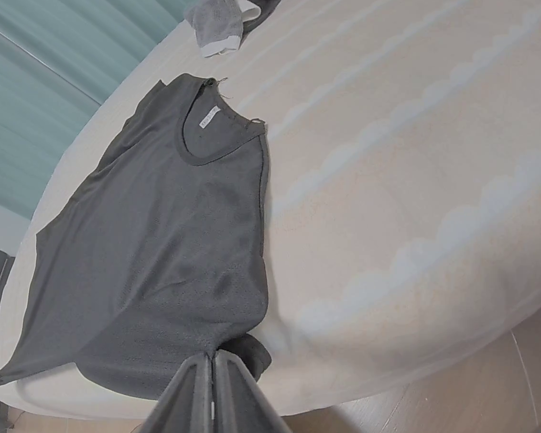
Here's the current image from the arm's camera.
How far away from the viewer does the spot at pixel (91, 185) sit? No need to be exact.

approximately 0.41 m

For this image, determine the depth of the spot at pixel (212, 219). No need to be exact.

approximately 0.18 m

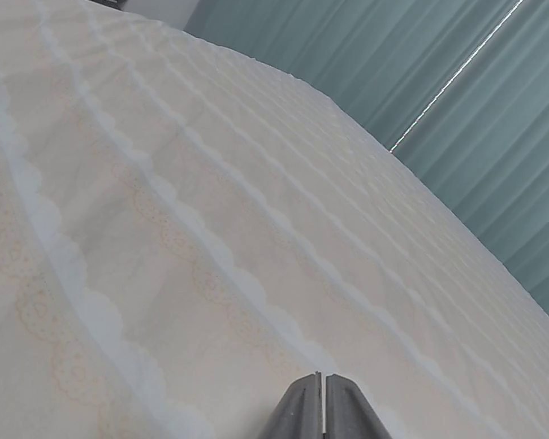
How far away from the viewer does the spot at pixel (266, 212) sit? No need to be exact.

approximately 0.23 m

For this image, determine the depth of the spot at pixel (146, 418). No need to be exact.

approximately 0.09 m

